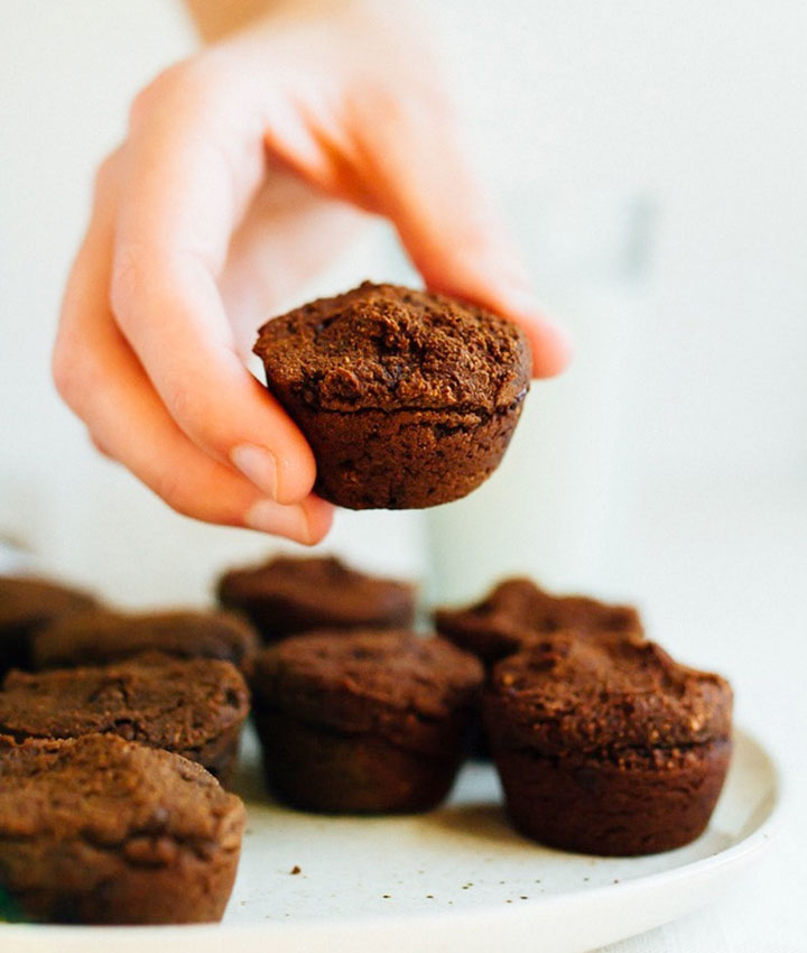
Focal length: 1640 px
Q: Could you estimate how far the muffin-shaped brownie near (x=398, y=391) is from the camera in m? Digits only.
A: 0.284
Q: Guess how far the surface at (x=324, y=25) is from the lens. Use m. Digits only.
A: 0.379
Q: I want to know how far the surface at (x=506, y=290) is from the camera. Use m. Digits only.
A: 0.345
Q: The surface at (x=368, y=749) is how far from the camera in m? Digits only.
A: 0.339
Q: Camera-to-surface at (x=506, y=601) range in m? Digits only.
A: 0.394
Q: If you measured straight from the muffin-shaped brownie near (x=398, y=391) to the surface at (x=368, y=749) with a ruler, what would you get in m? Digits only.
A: 0.090
